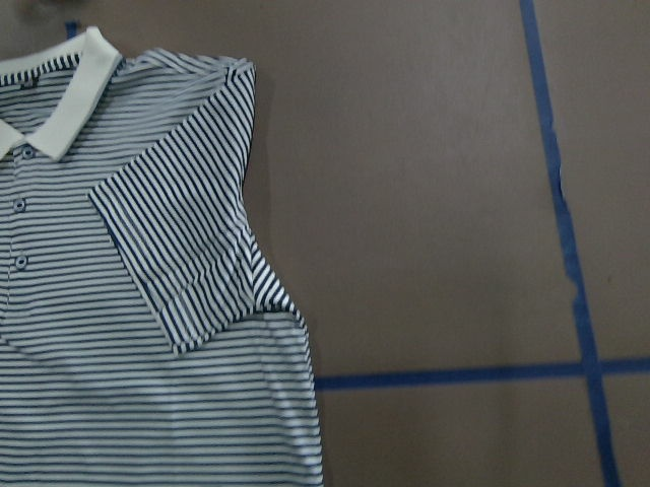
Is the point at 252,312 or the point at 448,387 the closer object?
the point at 448,387

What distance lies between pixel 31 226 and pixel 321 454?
30.4cm

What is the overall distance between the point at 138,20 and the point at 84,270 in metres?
0.233

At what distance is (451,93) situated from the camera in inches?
14.17

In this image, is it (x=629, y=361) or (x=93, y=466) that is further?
(x=93, y=466)

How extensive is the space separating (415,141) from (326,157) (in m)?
0.070

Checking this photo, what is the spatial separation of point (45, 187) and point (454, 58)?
1.180ft

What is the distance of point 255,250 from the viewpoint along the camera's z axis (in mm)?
359

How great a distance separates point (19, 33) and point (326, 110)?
0.324 meters

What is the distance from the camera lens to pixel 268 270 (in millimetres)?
354

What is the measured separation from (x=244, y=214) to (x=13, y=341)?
21.4 cm

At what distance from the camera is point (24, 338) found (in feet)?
1.233

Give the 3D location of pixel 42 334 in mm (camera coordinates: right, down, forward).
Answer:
(-225, 73, 371)

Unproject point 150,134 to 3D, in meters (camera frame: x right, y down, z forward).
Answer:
(-0.150, -0.092, 0.403)

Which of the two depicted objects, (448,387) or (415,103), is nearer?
(448,387)

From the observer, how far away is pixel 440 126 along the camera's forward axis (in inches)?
14.03

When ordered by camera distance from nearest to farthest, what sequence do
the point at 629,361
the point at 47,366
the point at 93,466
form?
the point at 629,361 < the point at 93,466 < the point at 47,366

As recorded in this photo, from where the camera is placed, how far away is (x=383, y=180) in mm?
356

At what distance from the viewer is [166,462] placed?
1.085ft

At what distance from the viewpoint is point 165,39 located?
42.1 centimetres

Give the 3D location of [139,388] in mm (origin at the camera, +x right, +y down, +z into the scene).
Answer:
(-135, 106, 340)

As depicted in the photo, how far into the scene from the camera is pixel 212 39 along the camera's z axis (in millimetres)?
411

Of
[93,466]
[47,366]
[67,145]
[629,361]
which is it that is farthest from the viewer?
[67,145]
